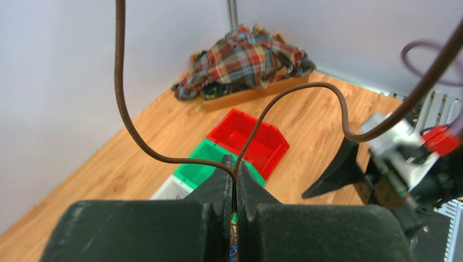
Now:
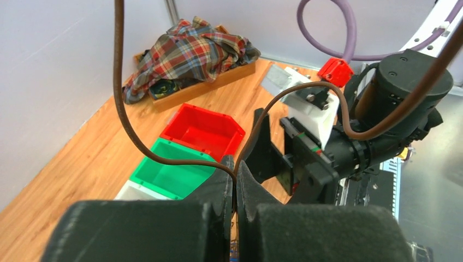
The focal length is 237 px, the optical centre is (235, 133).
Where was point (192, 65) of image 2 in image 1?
[246, 71]
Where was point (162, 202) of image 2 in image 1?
on the gripper
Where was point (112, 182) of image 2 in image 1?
[156, 173]
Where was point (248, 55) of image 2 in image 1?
[302, 68]
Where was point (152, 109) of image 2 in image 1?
[201, 109]
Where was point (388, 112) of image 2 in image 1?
moved
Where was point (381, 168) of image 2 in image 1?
[436, 210]
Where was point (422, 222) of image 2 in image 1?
out of view
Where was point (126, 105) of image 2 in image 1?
[177, 101]
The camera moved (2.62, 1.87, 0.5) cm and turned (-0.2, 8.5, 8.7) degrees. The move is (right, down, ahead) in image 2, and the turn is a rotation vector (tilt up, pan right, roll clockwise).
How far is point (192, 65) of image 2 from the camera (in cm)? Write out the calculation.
In image 1: (246, 71)
Lens distortion: small
Corrected for the turn = (246, 71) rotated by (0.2, -8.5, -8.7) degrees = (201, 71)
Shift in x = 201 - 192 = 9 px, too small to triangulate
Depth by eye ≈ 65.3 cm
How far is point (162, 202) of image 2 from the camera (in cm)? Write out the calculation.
In image 1: it moves with the camera, so can't triangulate
Depth by eye ≈ 3.5 cm
